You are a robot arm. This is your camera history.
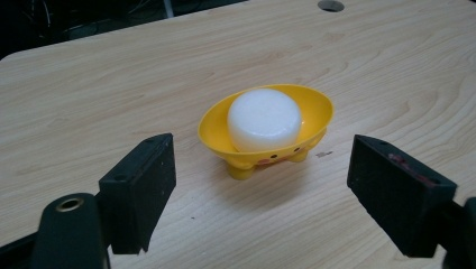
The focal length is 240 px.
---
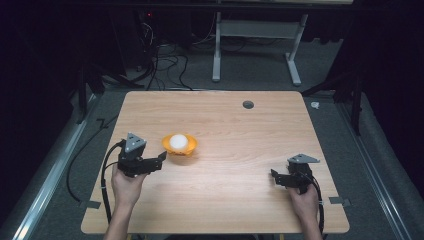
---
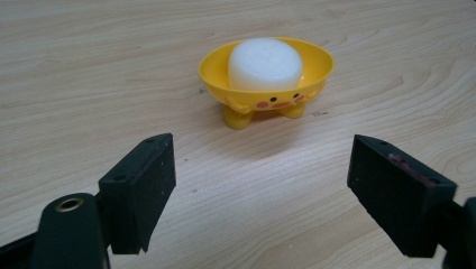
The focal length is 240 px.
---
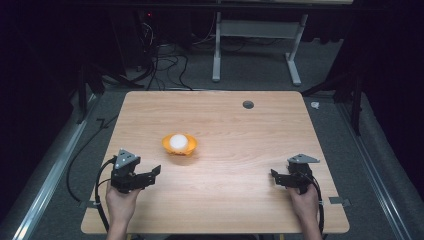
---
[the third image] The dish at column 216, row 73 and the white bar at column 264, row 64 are two inches apart.
